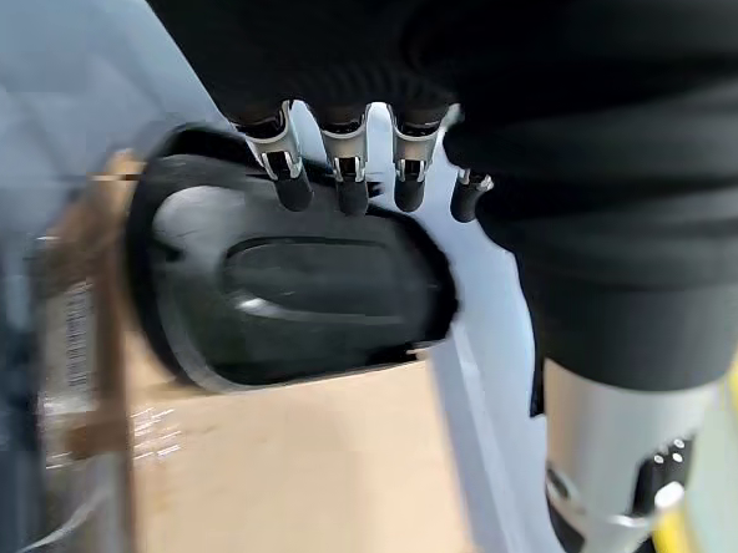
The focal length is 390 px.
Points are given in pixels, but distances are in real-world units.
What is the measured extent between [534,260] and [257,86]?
6.9 cm

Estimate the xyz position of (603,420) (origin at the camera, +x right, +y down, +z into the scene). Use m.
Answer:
(0.038, 0.023, 0.061)

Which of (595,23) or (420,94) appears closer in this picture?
(595,23)

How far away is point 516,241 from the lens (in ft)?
0.199

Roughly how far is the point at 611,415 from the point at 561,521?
1.13 inches

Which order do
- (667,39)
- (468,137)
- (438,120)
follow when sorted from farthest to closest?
1. (438,120)
2. (468,137)
3. (667,39)

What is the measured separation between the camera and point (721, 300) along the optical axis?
50 mm

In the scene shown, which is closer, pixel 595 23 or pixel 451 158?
pixel 595 23

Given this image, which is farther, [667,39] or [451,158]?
[451,158]

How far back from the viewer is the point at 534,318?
0.067 metres

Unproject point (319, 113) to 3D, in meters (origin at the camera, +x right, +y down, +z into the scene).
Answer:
(-0.017, -0.056, 0.139)

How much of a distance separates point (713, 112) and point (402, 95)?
0.054 meters

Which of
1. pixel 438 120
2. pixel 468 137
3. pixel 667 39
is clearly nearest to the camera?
pixel 667 39

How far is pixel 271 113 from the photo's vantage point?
11.1 cm

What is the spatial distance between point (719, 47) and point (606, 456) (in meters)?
0.058

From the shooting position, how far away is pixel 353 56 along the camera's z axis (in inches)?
2.78

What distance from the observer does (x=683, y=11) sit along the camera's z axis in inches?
1.51

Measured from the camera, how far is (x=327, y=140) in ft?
0.522

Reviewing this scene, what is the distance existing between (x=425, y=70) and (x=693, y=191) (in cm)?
4.2

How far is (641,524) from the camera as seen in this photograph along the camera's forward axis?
66 mm

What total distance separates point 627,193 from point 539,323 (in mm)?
25

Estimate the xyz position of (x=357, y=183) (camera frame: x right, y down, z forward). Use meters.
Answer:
(-0.005, -0.043, 0.184)

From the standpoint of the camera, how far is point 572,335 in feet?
0.199
